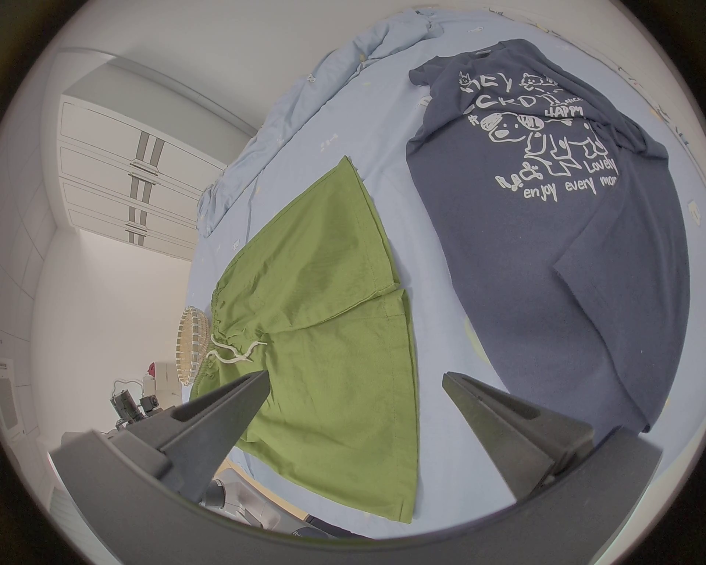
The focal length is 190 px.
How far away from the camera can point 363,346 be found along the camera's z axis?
0.663ft

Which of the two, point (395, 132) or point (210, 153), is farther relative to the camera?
point (210, 153)

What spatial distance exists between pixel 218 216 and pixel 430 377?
1002 mm

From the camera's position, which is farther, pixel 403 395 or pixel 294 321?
pixel 294 321

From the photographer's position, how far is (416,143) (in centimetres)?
20.9

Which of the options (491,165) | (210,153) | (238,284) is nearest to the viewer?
(491,165)

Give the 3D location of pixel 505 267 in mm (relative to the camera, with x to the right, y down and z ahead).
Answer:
(125, -12, 130)

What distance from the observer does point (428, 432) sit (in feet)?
0.460

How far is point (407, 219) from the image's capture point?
204 mm

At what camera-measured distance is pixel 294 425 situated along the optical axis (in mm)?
235

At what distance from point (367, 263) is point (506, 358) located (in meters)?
0.163

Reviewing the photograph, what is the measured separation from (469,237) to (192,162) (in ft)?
5.142

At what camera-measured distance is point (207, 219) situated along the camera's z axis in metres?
0.810

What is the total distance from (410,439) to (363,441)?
0.057 m

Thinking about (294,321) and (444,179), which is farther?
(294,321)

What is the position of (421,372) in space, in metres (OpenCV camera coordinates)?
(0.064, 0.083, 0.160)

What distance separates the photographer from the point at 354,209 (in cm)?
24.9

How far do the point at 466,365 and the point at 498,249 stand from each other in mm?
102

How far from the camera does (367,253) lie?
0.219 m

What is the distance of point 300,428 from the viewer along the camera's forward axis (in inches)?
8.89

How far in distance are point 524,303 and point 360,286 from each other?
0.516 feet

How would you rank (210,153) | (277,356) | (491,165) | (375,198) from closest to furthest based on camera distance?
(491,165) < (375,198) < (277,356) < (210,153)

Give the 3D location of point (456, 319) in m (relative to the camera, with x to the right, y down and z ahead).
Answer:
(0.091, 0.032, 0.153)
